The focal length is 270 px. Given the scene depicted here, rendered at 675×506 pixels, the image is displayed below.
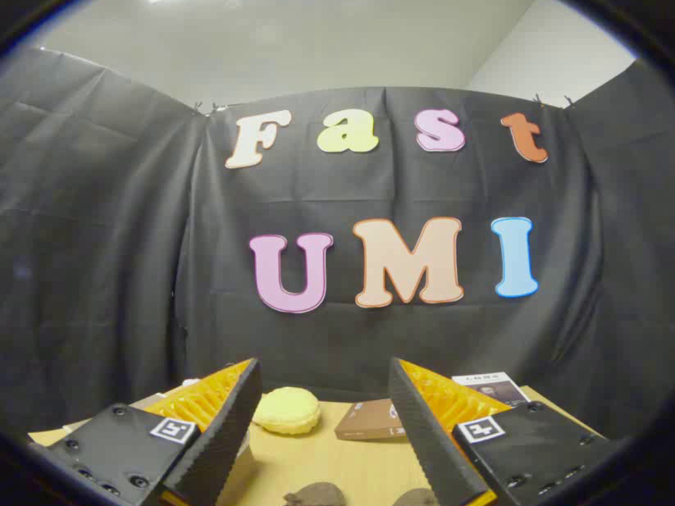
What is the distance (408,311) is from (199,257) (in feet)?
2.694

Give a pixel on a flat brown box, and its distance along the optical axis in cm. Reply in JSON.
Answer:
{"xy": [370, 421], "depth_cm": 49.8}

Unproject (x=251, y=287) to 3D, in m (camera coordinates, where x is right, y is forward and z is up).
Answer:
(-0.319, 0.953, -0.145)

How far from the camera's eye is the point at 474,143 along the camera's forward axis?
33.58 inches

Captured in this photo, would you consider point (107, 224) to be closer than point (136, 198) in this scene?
Yes

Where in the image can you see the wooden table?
(328,466)

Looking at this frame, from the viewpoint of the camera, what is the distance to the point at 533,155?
78.7 centimetres

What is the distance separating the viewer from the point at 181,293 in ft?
3.086

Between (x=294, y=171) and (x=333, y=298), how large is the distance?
568 millimetres

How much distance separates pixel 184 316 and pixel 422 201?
3.386 feet

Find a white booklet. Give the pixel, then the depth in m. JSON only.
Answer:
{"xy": [492, 387], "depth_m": 0.512}

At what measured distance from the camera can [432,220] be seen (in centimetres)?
85.8

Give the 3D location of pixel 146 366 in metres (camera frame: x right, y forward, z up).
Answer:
(-0.731, 0.744, -0.494)

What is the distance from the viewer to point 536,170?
0.782 metres

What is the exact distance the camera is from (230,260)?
3.225ft

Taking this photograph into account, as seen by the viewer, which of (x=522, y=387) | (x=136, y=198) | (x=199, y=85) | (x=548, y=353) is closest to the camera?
(x=522, y=387)

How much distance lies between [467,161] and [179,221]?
45.76 inches

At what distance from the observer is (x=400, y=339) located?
32.69 inches

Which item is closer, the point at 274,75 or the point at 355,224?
the point at 355,224

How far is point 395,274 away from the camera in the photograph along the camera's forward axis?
864mm
